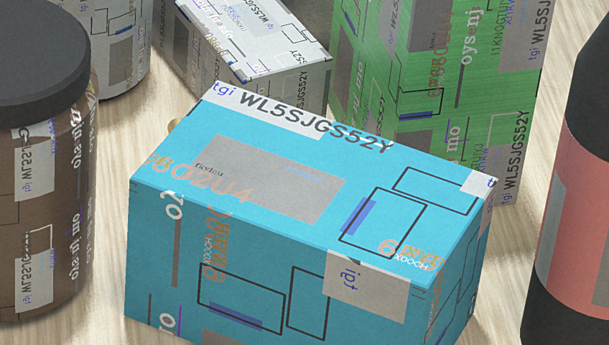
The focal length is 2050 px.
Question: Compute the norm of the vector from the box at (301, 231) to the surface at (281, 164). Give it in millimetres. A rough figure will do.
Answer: 41 millimeters.

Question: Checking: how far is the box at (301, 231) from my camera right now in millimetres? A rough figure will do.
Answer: 784 millimeters.

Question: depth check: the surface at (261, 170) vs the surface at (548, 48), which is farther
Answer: The surface at (548, 48).

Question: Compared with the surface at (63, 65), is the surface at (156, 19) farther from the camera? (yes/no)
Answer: Yes.

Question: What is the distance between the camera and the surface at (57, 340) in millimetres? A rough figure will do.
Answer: 834 millimeters.

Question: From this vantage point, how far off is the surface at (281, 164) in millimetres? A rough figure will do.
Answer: 815 millimeters.

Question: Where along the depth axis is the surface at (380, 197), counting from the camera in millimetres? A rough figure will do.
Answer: 805 millimeters.

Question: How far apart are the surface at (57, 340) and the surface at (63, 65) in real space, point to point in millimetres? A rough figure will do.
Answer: 119 millimeters.

